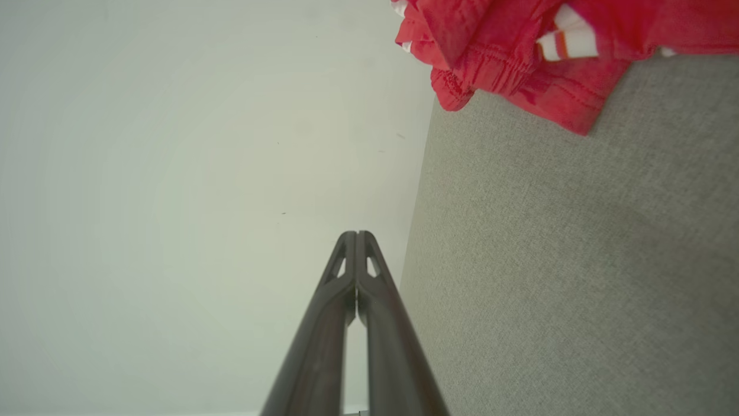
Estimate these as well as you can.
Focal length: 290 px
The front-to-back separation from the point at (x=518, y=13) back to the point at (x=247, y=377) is 31in.
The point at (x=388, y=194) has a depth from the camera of 24in.
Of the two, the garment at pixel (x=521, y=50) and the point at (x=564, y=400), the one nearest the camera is the garment at pixel (x=521, y=50).
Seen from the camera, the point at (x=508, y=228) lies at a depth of 8in.
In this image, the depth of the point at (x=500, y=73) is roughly 5in.
